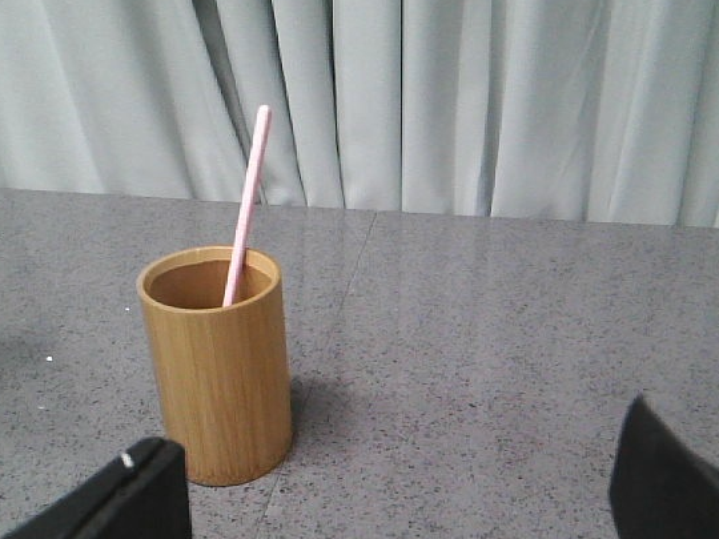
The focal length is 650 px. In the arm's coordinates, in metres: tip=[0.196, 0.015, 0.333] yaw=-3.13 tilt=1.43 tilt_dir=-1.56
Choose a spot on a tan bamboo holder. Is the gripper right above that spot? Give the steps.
Tan bamboo holder: pixel (220, 356)
Where the gripper would land: below the image
Offset right in the image ≈ -0.098 m
Offset up in the image ≈ 0.219 m
Image right, in the arm's axes = (cos(yaw), sin(yaw)) = (cos(-3.13), sin(-3.13)) = (-1.000, -0.012)
Image up, in the arm's axes = (-sin(yaw), cos(yaw)) = (0.012, -1.000)
Move = offset right × image right + offset up × image up = -0.098 × (-1.000, -0.012) + 0.219 × (0.012, -1.000) = (0.101, -0.218) m
Target = tip + move = (0.196, 0.015) + (0.101, -0.218) = (0.297, -0.203) m
Length of the move = √(0.101² + (-0.218)²) = 0.240 m
Lined up (within 0.02 m)? 0.240 ≥ 0.02, so no
